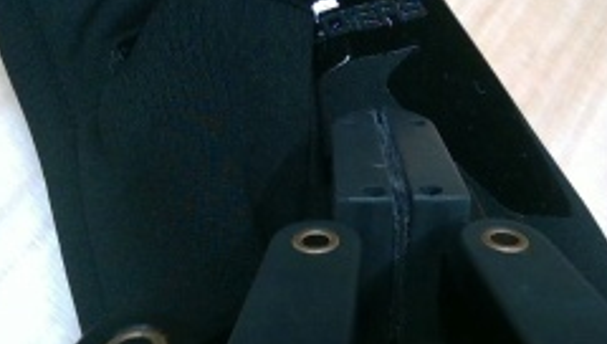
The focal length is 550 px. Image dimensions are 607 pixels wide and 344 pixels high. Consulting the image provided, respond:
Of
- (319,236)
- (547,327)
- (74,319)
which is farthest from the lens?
(74,319)

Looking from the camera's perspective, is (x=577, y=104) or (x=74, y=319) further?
(x=577, y=104)

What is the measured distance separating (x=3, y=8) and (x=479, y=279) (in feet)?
0.336

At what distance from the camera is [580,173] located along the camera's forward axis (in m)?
0.126

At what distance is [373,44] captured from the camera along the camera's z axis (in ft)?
0.381

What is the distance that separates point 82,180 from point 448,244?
6.3 cm

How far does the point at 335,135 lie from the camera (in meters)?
0.098

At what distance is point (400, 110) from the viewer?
10.9 cm

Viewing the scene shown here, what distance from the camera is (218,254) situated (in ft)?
0.308

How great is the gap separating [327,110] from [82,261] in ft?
0.168

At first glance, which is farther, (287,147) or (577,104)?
(577,104)

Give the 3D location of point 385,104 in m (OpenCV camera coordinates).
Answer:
(0.017, -0.014, 0.110)

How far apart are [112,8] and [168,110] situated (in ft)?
0.087

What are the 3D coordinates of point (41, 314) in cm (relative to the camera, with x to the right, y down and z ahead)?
(-4.7, 2.6, 10.3)

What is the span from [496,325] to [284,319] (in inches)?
0.97

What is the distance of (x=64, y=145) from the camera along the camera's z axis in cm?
10.1

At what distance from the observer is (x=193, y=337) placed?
0.063 m

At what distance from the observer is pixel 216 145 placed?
0.100 metres

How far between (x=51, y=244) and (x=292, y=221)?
44mm

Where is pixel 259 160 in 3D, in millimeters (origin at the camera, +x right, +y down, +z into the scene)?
(-8, -2, 100)

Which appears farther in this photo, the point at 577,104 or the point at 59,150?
the point at 577,104

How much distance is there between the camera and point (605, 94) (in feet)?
0.448

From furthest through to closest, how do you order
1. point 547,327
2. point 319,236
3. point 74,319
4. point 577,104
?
point 577,104
point 74,319
point 319,236
point 547,327
